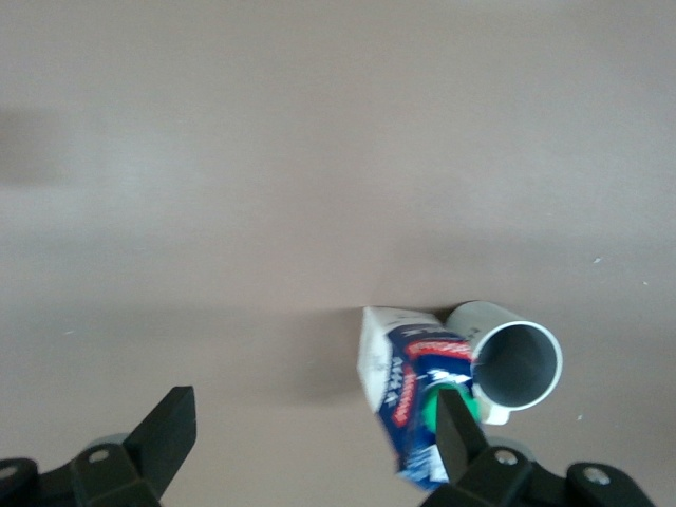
What's the lateral misalignment of the cup seen at (518, 358) relative to the jaws, in inches? Count right as positive.
Answer: 7.6
Camera distance of the cup seen at (518, 358), in inches?
Answer: 16.6
